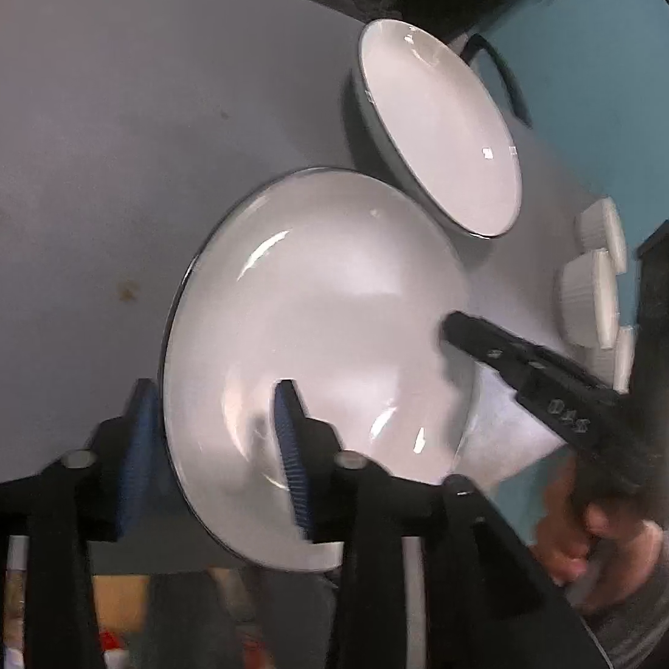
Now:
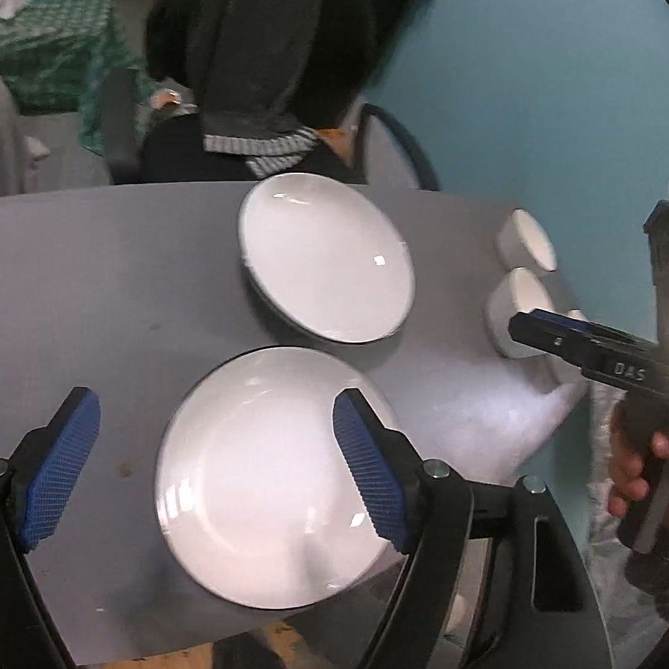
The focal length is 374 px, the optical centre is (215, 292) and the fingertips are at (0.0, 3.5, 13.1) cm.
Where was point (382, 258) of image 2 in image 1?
[491, 153]
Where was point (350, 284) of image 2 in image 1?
[456, 159]
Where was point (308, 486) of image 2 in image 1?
[354, 370]
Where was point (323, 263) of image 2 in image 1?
[432, 126]
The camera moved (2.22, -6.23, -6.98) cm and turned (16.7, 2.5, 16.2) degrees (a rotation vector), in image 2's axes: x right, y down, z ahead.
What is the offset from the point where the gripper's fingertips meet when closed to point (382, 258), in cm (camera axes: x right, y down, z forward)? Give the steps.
Same point in image 1: (491, 153)
Lens distortion: too large to triangulate
Depth by eye ≈ 33.5 cm
Right of the camera ≈ 16.2 cm
Down from the camera ≈ -3.3 cm
From the fingertips = (right, down, depth) - fingertips = (16.2, -3.3, 33.5) - (0.0, 3.5, 13.1) = (16.2, -6.8, 20.4) cm
Between the fingers? no
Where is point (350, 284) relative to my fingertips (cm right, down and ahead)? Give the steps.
Same point in image 1: (456, 159)
Lens distortion: too large to triangulate
Depth by eye ≈ 32.6 cm
Right of the camera ≈ 12.3 cm
Down from the camera ≈ -0.7 cm
From the fingertips = (right, down, depth) - fingertips = (12.3, -0.7, 32.6) - (0.0, 3.5, 13.1) = (12.3, -4.2, 19.5) cm
Between the fingers? no
